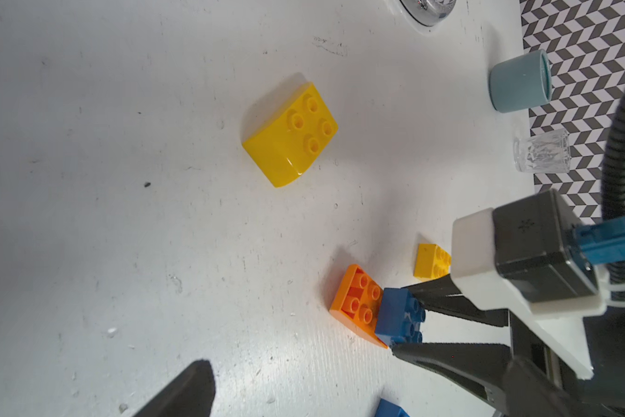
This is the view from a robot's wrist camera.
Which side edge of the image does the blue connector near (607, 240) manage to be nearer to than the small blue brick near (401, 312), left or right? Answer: Right
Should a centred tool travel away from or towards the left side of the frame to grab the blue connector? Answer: Away from
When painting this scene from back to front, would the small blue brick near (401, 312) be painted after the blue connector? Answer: No
